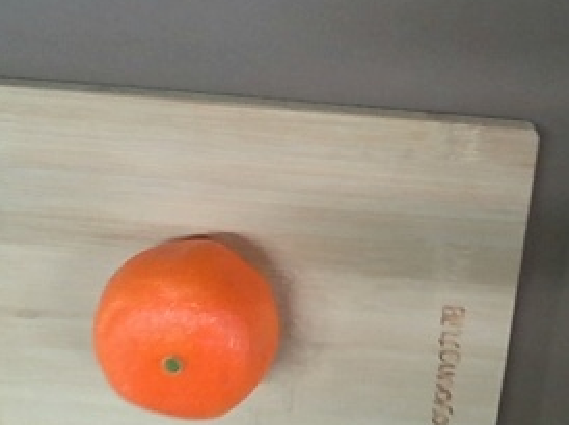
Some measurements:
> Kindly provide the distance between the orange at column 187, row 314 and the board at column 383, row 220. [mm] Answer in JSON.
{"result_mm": 93}
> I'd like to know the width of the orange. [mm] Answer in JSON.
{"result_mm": 74}
